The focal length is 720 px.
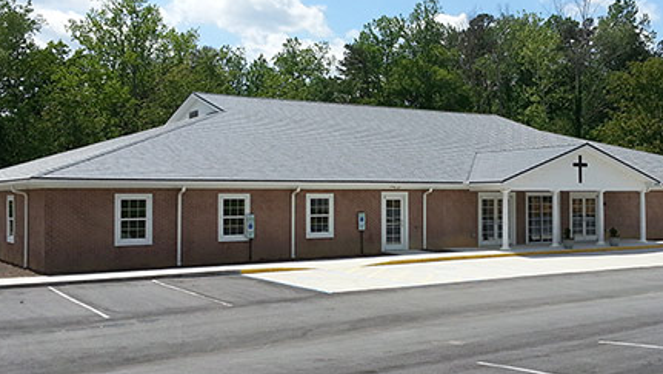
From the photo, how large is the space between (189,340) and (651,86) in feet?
171

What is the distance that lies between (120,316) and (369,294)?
541cm

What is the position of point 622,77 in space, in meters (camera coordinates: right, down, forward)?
(22.85, -8.59, 55.69)

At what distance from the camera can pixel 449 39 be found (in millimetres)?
73569

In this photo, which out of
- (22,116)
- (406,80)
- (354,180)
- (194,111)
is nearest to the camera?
(354,180)

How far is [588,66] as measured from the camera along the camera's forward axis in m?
64.6

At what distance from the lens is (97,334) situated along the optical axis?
11873mm

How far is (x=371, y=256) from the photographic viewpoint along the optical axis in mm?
25083

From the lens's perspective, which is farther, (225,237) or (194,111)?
(194,111)

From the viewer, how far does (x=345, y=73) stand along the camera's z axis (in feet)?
230

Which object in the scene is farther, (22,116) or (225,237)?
(22,116)

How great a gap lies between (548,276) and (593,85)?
49175mm

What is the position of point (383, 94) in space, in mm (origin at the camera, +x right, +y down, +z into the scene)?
(4656, -8164, 63972)

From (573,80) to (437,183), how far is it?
4359 cm

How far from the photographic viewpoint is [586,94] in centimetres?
6388

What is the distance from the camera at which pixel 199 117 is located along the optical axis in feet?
95.9

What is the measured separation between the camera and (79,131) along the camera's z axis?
163 feet

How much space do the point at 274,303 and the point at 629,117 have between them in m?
47.7

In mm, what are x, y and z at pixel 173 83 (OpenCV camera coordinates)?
(-11733, -7657, 54792)

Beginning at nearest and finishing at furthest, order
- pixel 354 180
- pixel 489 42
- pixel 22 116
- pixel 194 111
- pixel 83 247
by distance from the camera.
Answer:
pixel 83 247
pixel 354 180
pixel 194 111
pixel 22 116
pixel 489 42

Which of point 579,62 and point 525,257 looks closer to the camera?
point 525,257

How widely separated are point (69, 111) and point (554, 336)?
148 feet

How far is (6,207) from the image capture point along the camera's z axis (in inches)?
963
